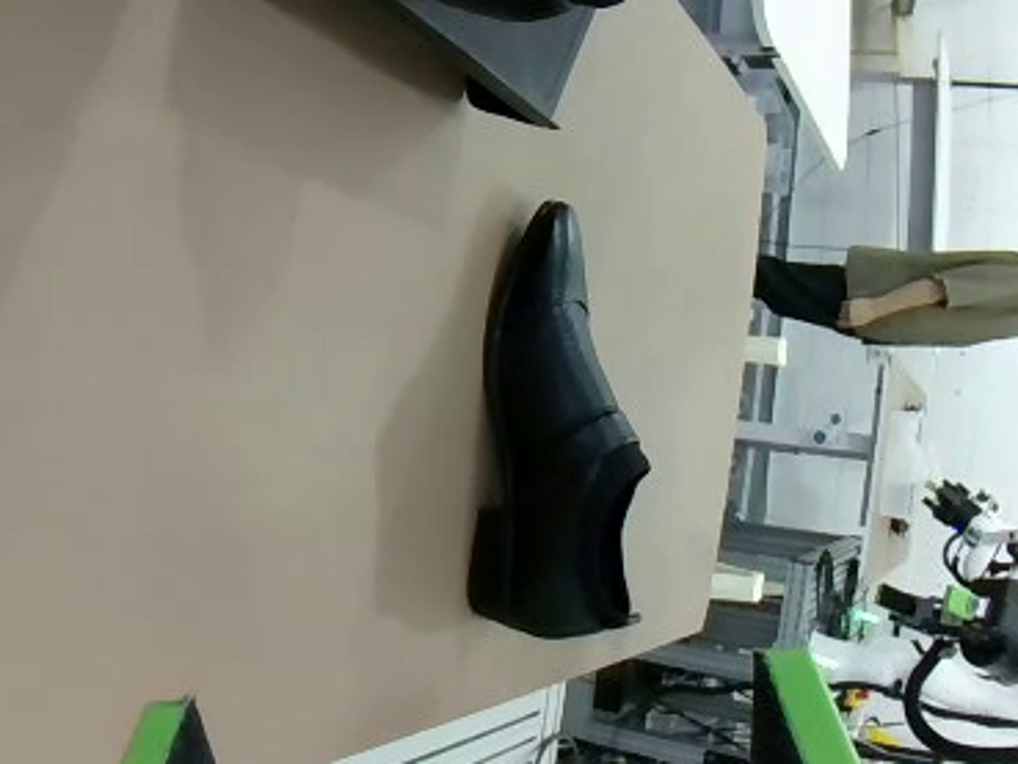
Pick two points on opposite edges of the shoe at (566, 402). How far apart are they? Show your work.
Physical span ≈ 26.6 cm
Opposite edges: (550, 636), (579, 221)
Span in pixels = √((579 − 550)² + (636 − 221)²) = 416 px
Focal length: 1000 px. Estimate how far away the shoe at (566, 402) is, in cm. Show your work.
Distance = focal length × physical span / span in pixels = 1000 × 26.6 / 416 = 63.9 cm
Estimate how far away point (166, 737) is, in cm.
12.7
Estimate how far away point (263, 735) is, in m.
0.475
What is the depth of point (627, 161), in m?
0.773
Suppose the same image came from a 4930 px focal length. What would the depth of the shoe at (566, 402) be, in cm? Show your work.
Distance = focal length × physical span / span in pixels = 4930 × 26.6 / 416 = 315.2 cm
